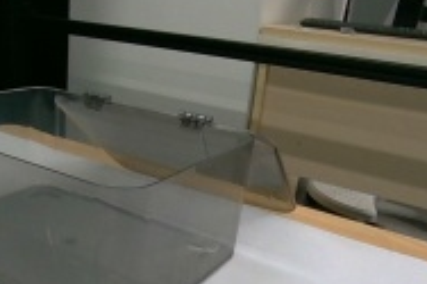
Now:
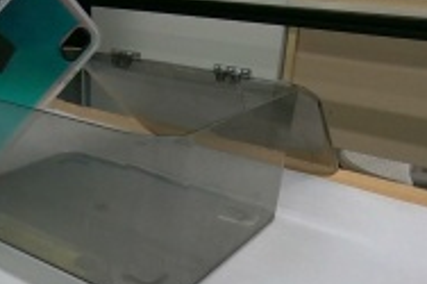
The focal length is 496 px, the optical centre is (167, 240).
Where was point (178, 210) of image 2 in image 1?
[140, 250]
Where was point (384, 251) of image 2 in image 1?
out of view
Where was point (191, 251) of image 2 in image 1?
out of view
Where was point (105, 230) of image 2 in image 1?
[73, 267]
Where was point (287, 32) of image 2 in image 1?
[257, 67]
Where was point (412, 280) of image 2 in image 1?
out of view
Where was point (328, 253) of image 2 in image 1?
out of view
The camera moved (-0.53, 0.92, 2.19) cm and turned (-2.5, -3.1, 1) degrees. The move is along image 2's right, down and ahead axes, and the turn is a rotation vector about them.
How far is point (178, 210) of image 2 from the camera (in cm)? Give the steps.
In image 1: (140, 250)
Lens distortion: small
Corrected for the turn = (140, 250) rotated by (2.5, 3.1, -1) degrees = (167, 229)
Parallax in y = 229 - 210 = 19 px
Pixels from centre = 229 - 240 = -11 px
Depth = (focal length · move down - pixels from centre · move ahead) / parallax = (496 · 0.92 - (-11) · 2.19) / 19 = (456.32 - (-24.09)) / 19 = 480.41 / 19 = 25.3 cm
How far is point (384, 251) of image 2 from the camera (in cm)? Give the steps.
In image 1: out of view, so can't triangulate
Estimated depth ≈ 34.0 cm
